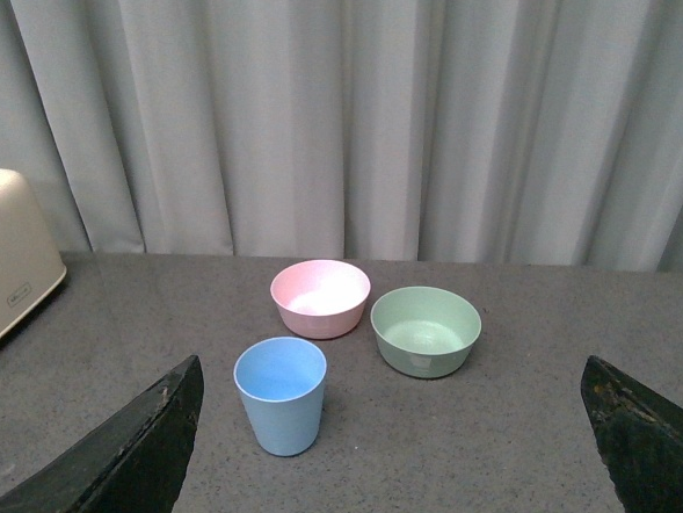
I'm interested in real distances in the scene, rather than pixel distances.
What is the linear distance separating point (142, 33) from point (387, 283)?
439 millimetres

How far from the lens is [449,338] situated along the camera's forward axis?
53.3 cm

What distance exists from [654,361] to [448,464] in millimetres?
290

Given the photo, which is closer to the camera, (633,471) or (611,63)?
(633,471)

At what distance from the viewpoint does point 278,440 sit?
38.9cm

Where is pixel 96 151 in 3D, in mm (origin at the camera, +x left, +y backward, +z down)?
(335, -633, -144)

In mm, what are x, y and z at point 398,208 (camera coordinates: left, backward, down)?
(-82, -671, -70)

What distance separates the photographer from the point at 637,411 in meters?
0.08

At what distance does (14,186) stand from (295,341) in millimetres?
414

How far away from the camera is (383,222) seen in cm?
68.9

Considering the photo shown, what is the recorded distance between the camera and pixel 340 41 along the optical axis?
0.57 m

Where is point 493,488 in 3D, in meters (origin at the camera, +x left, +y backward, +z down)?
(-0.127, -0.378, 0.193)

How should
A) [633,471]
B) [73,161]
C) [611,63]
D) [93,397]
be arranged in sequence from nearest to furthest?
[633,471]
[93,397]
[611,63]
[73,161]

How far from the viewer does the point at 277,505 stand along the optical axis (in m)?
0.37

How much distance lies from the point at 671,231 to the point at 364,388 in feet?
1.75

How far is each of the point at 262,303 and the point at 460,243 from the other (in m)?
0.32

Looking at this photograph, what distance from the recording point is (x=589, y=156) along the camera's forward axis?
0.62 meters

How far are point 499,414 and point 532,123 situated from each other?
15.99 inches

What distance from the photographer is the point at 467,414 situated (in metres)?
0.45

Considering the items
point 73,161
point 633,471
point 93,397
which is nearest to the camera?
point 633,471

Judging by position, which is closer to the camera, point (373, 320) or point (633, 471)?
point (633, 471)

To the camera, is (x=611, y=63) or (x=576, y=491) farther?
(x=611, y=63)

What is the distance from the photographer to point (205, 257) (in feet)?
2.37
